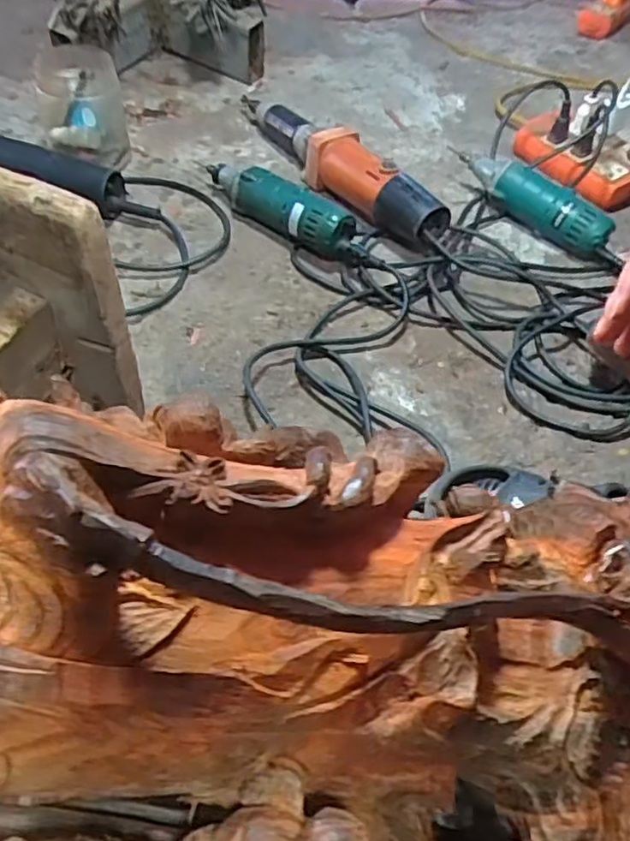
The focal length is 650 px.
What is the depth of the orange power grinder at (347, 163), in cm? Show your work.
Edges: (242, 100), (448, 229)
Actual size ≈ 30.6 cm
Size in the image = √((448 - 242)² + (229 - 100)²) = 243 px
Depth = focal length · actual size / size in the image = 650 · 30.6 / 243 = 81.9 cm
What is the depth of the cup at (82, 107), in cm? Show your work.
Edges: (70, 44), (89, 161)
Actual size ≈ 14.4 cm
Size in the image = √((89 - 70)² + (161 - 44)²) = 119 px
Depth = focal length · actual size / size in the image = 650 · 14.4 / 119 = 78.7 cm
